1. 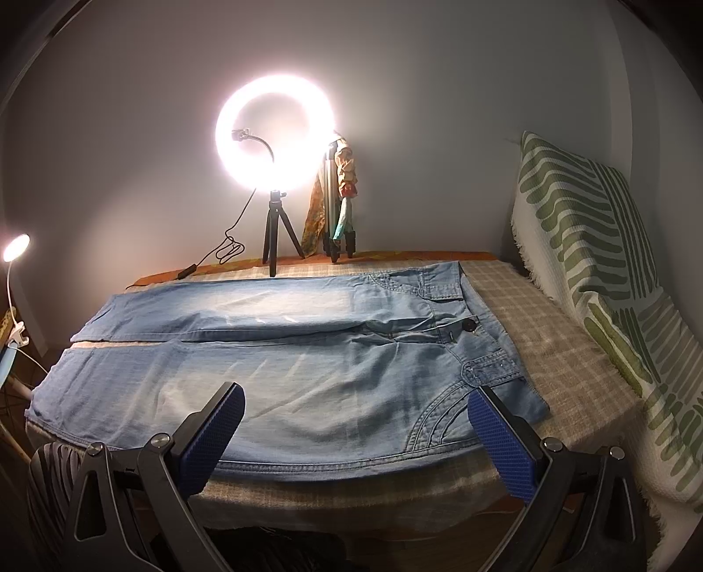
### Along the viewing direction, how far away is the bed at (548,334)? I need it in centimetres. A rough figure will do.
Its depth is about 40 cm.

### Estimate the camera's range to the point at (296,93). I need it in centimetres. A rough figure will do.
Approximately 44 cm.

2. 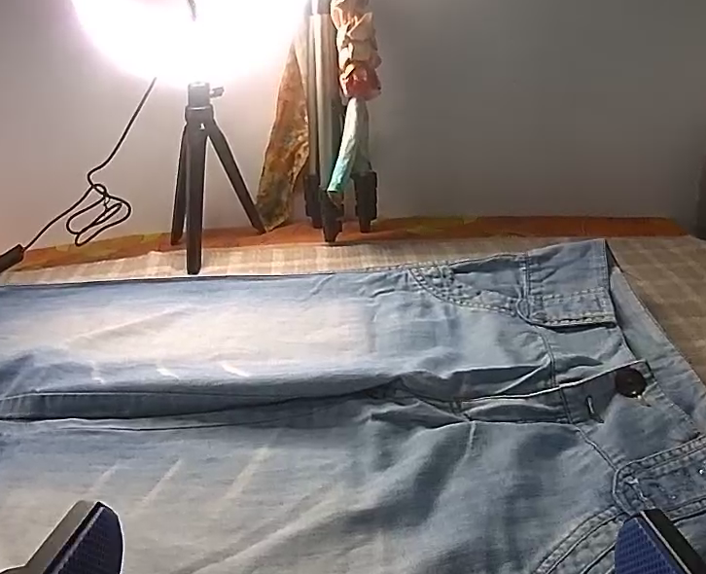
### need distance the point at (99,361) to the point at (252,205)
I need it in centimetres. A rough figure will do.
Just about 32 cm.

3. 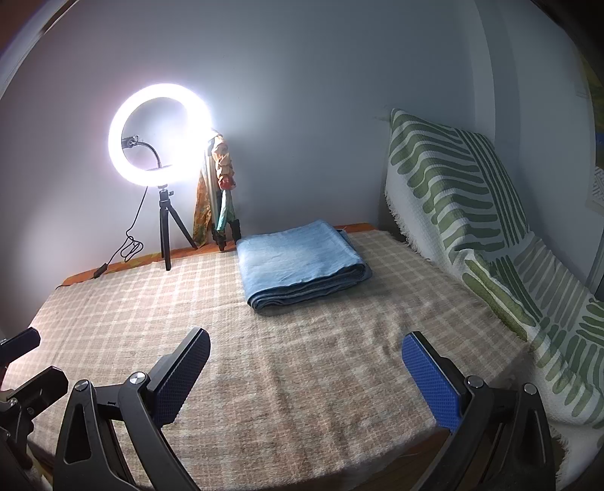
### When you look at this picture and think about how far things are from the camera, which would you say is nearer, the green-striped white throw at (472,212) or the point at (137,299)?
The point at (137,299), it seems.

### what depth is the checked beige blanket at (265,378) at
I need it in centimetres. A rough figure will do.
27 cm.

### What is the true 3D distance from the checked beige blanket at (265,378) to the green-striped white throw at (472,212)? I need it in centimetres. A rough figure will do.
Somewhere around 61 cm.

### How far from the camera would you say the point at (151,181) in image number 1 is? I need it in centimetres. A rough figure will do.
The camera is 50 cm from the point at (151,181) in image number 1.

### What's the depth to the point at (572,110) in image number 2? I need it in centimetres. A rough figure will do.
Around 69 cm.

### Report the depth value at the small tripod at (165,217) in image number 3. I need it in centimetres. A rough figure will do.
Looks like 52 cm.

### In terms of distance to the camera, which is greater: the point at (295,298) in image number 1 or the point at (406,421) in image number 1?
The point at (295,298) in image number 1 is further.

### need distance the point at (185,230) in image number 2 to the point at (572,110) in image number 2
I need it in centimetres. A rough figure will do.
Roughly 49 cm in a straight line.

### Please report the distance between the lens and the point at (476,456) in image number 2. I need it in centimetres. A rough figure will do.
The depth is 32 cm.

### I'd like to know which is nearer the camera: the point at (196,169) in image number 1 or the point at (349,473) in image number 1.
The closer one is the point at (349,473) in image number 1.

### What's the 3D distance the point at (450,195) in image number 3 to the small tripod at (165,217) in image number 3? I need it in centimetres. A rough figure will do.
roughly 73 cm

